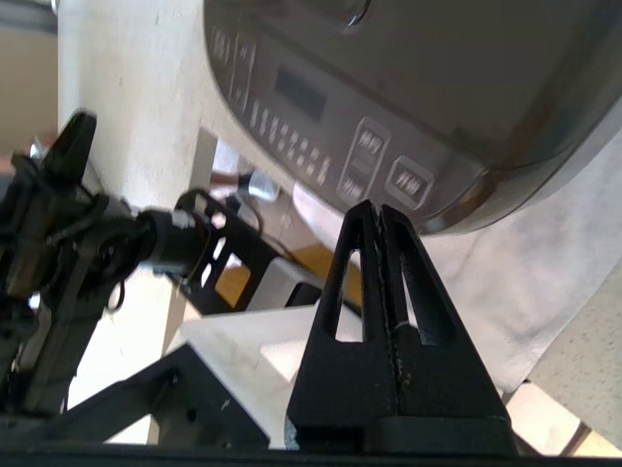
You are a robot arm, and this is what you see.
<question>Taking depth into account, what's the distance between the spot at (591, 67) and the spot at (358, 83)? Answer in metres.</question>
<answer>0.105 m</answer>
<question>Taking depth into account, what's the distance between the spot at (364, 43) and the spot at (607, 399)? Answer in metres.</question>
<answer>0.363 m</answer>
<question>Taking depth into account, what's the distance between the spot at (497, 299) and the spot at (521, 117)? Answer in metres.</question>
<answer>0.273 m</answer>
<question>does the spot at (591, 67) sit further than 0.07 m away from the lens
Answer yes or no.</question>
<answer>yes</answer>
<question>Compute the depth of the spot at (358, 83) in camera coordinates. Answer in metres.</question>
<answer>0.216 m</answer>
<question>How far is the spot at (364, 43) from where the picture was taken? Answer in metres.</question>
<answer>0.208 m</answer>
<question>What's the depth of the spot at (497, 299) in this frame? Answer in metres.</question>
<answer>0.395 m</answer>
